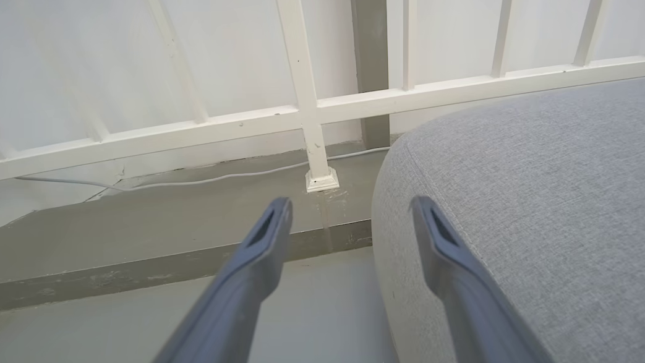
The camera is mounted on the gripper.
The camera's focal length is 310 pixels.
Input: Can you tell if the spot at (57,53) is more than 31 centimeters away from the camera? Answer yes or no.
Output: yes
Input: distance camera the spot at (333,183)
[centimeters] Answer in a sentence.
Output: The distance from the camera to the spot at (333,183) is 66.9 centimeters.
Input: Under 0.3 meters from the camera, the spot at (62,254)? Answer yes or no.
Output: no
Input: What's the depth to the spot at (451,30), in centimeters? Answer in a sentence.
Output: The depth of the spot at (451,30) is 73.6 centimeters.
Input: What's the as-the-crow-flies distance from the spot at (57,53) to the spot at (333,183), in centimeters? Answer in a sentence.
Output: From the spot at (57,53) to the spot at (333,183) it is 53.4 centimeters.
